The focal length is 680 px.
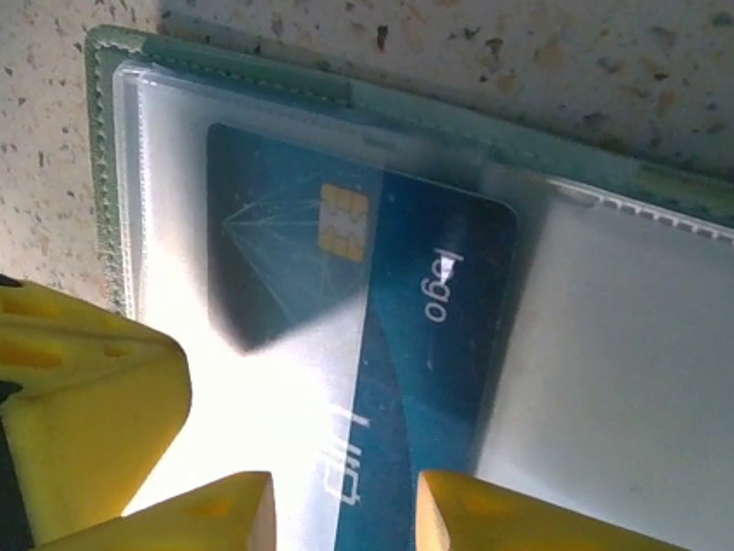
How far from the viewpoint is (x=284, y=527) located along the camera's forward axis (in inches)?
5.48

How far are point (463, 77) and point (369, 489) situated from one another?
7.2 cm

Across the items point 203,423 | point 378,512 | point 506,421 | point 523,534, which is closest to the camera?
point 523,534

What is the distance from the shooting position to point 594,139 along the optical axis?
0.087m

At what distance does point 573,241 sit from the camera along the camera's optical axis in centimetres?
8.5

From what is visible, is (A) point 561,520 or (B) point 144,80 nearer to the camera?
(A) point 561,520

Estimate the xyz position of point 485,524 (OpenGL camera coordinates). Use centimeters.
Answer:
(1.3, -2.7, -7.5)

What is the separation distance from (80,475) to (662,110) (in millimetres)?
94

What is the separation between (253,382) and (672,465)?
2.85 inches

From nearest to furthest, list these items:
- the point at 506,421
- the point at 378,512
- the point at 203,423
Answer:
the point at 506,421
the point at 378,512
the point at 203,423

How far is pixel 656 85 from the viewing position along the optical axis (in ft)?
0.265

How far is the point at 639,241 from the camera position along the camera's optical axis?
8.1cm

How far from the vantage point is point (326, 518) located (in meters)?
0.130

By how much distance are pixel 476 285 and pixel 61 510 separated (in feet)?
0.223

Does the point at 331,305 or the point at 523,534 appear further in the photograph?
the point at 331,305

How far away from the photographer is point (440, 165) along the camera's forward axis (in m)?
0.092

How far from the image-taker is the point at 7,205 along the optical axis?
7.04 inches

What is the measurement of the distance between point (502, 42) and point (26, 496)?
9.0 centimetres

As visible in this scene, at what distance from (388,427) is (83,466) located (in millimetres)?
48

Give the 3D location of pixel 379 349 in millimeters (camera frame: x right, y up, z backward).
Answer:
(2, -12, -108)

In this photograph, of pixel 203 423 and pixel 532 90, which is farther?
pixel 203 423

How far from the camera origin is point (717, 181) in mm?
81

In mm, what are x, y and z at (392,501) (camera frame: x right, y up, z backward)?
(4, -39, -119)
